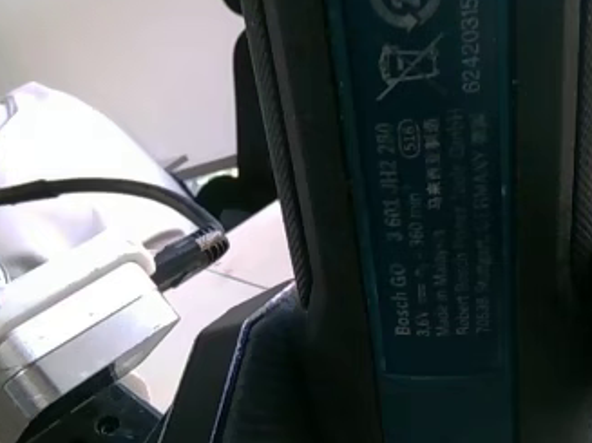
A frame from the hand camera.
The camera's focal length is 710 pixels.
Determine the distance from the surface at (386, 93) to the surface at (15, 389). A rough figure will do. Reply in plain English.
My estimate is 0.12 metres.
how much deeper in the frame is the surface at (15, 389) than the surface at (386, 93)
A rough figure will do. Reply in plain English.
Approximately 0.09 metres.
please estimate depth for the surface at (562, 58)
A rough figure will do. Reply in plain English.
Estimated at 0.06 metres.
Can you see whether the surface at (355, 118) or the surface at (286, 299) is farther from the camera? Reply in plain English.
Farther: the surface at (286, 299)
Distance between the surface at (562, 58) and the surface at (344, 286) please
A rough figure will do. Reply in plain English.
My estimate is 0.03 metres.
